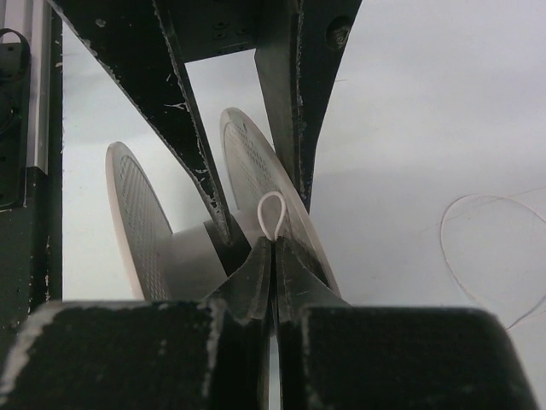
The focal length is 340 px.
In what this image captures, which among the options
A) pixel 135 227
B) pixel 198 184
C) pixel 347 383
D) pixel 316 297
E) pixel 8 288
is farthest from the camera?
pixel 8 288

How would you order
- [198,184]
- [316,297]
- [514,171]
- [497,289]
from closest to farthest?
[316,297]
[198,184]
[497,289]
[514,171]

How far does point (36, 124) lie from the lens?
1.129 feet

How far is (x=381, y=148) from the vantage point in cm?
38.2

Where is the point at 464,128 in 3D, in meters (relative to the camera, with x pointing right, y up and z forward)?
(0.230, 0.096, 0.405)

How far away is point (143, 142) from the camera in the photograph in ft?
1.157

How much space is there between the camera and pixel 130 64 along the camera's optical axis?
0.087m

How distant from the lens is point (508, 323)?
0.320m

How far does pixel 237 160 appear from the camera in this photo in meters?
0.213

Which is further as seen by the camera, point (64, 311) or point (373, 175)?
point (373, 175)

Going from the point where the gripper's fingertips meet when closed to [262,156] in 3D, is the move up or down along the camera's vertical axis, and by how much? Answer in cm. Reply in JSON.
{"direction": "up", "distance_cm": 4.0}

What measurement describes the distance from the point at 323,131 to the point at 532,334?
11.45 inches

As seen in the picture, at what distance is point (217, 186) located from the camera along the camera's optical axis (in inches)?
4.96

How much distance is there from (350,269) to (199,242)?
18.5 centimetres

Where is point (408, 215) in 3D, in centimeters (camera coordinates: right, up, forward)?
(13.9, -0.9, 35.3)

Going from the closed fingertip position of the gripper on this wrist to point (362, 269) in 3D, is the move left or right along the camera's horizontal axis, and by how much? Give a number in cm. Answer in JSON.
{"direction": "right", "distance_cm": 8.4}

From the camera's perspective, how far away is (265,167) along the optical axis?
156mm

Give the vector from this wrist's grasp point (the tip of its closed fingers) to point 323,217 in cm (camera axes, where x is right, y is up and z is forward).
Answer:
(4.9, 0.7, 19.2)

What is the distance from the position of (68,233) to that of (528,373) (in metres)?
0.445

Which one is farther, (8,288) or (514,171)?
(514,171)

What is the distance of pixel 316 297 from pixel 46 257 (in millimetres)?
314

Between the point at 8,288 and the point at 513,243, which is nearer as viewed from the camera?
the point at 8,288

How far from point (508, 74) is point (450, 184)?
209 mm

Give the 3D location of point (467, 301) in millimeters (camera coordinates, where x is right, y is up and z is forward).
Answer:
(187, -93, 324)

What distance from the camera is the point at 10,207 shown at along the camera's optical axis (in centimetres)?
30.8

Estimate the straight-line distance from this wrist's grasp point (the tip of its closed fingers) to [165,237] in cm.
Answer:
7.5
